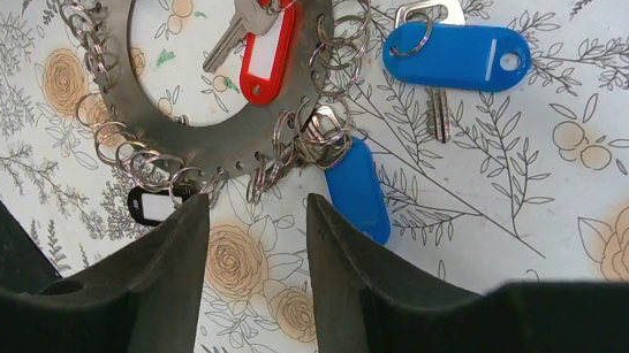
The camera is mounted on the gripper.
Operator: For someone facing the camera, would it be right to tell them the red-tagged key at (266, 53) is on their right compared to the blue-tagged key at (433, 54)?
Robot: yes
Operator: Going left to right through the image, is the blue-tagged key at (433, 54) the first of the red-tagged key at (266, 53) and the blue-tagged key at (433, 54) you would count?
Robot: no
